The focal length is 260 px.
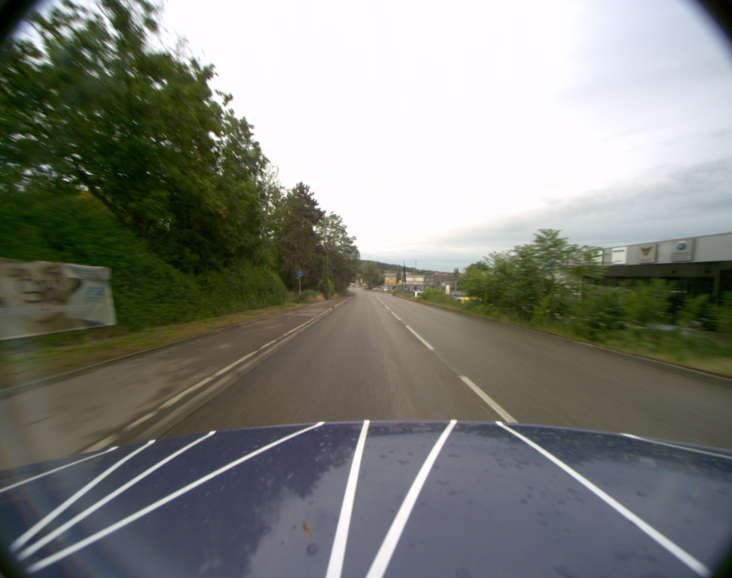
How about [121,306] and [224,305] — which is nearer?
[121,306]

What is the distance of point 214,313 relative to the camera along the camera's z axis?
36.2ft

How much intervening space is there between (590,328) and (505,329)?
2843mm

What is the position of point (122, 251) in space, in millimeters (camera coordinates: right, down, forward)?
(-6413, -1048, 6747)

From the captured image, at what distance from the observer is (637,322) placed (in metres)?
6.34

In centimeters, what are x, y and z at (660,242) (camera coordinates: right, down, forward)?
(1823, -307, 1599)

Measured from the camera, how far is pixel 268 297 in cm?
1695

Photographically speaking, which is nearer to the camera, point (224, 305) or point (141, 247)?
point (141, 247)

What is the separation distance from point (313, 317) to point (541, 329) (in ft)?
32.7

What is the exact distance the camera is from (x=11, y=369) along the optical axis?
4.26m

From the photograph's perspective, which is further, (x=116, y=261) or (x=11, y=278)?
(x=116, y=261)

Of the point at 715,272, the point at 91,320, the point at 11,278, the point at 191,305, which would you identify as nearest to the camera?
the point at 11,278

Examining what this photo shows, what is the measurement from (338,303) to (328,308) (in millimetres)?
4694

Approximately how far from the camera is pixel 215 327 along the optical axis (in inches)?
368

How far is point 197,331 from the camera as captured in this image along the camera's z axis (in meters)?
8.36

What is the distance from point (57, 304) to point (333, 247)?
139 ft

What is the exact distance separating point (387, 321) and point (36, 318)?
10.5 metres

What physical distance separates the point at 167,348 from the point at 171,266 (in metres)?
5.81

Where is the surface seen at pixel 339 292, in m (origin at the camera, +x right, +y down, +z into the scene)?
(-4.89, 0.10, 44.05)

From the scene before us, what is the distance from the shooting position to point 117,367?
16.0ft

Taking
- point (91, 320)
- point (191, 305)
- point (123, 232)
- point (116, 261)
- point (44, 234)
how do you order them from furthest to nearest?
1. point (191, 305)
2. point (123, 232)
3. point (116, 261)
4. point (91, 320)
5. point (44, 234)

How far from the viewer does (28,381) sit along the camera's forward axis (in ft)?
12.8

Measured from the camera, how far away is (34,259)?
16.7 ft
